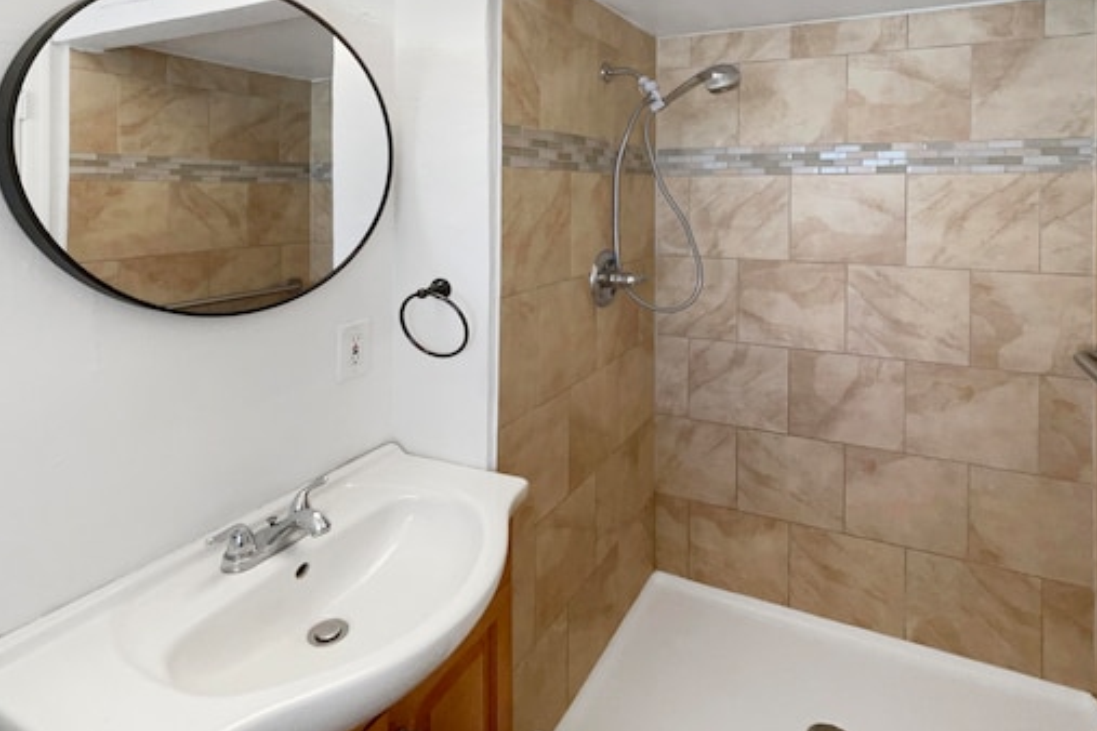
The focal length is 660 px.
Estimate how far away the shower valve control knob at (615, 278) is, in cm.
202.7
